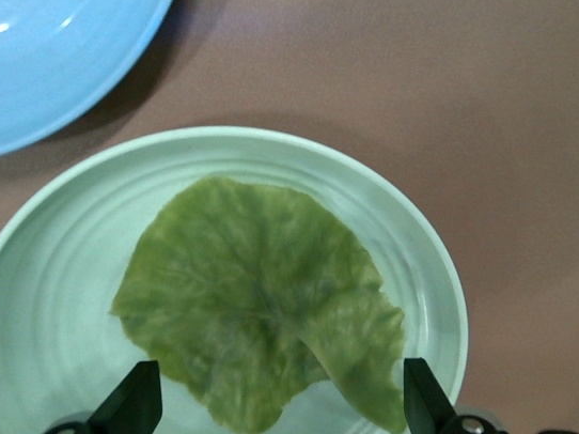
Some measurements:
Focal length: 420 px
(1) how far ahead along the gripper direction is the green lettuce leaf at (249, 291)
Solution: 0.7 centimeters
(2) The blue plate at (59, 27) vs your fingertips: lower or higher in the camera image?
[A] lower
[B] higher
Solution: B
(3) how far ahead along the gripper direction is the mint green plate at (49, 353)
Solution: 1.2 centimeters
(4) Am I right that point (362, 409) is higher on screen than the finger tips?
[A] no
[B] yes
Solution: A
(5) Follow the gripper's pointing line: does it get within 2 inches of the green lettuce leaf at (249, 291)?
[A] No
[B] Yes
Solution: B
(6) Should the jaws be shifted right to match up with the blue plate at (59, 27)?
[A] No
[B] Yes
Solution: A
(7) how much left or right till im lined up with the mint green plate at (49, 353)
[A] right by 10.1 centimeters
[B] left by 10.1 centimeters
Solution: B
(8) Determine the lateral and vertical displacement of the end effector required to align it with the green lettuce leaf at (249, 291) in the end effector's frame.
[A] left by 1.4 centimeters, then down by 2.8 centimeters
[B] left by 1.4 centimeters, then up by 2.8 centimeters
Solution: B
